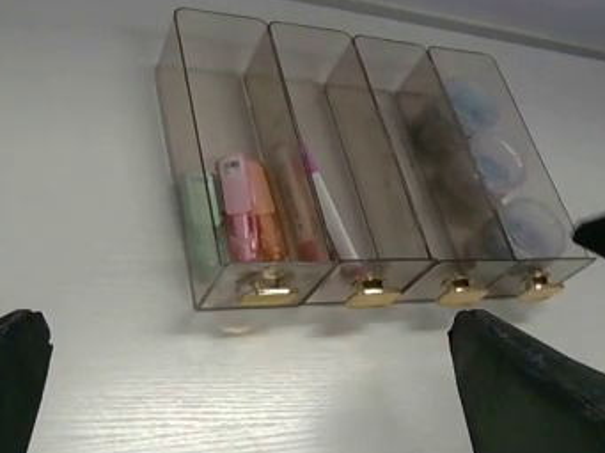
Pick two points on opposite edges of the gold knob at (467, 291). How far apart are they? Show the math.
True size: about 3.5 cm
Edge pixels: (442, 291), (487, 291)
Size in pixels = 487 - 442 = 45 px
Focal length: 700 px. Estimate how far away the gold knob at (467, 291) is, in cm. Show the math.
Depth = focal length * true size / size in pixels = 700 * 3.5 / 45 = 54.4 cm
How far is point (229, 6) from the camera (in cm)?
64.0
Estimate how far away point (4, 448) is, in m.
0.128
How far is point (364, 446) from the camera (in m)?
0.460
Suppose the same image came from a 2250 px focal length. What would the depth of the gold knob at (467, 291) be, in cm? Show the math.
Depth = focal length * true size / size in pixels = 2250 * 3.5 / 45 = 175.0 cm
